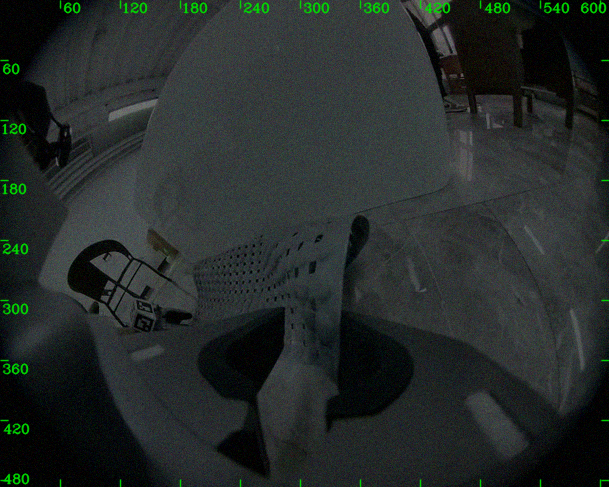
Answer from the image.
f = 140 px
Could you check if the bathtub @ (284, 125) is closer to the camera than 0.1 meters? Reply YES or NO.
NO
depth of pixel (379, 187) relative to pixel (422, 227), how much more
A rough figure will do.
0.06 meters
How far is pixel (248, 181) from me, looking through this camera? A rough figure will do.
0.34 meters
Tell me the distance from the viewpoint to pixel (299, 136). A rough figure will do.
0.25 meters
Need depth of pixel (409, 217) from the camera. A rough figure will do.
0.27 meters
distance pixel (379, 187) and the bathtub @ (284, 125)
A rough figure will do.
0.24 meters
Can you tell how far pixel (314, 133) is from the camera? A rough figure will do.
0.24 meters
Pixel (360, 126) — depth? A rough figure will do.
0.22 meters
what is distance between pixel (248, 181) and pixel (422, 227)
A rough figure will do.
0.41 meters
